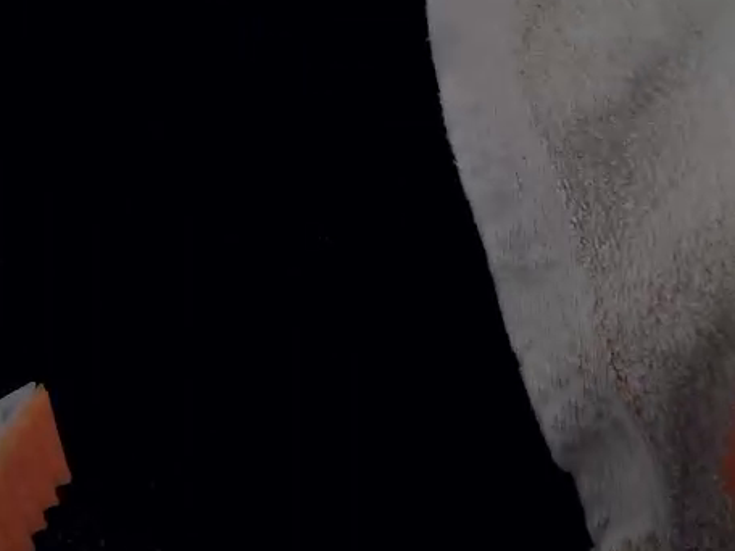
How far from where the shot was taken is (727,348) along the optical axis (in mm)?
173

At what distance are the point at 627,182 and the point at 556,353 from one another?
41 millimetres

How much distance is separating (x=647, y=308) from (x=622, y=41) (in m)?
0.07

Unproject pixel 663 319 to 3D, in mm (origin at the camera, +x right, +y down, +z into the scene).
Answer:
(60, 9, 173)

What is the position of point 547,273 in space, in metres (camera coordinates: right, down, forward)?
(0.036, 0.000, 0.177)

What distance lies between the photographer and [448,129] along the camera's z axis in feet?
0.62

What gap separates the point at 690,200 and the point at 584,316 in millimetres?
38

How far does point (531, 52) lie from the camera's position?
7.62 inches

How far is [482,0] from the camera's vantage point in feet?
0.65

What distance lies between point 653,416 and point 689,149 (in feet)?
0.20

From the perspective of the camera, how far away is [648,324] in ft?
0.57

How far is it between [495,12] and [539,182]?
45mm

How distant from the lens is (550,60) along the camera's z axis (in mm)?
193

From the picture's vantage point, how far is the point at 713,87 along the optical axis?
194 mm

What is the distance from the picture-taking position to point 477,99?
190 mm

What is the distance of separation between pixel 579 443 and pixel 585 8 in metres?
0.10

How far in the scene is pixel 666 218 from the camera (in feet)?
0.59

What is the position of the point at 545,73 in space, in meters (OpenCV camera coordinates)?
(0.040, -0.045, 0.192)
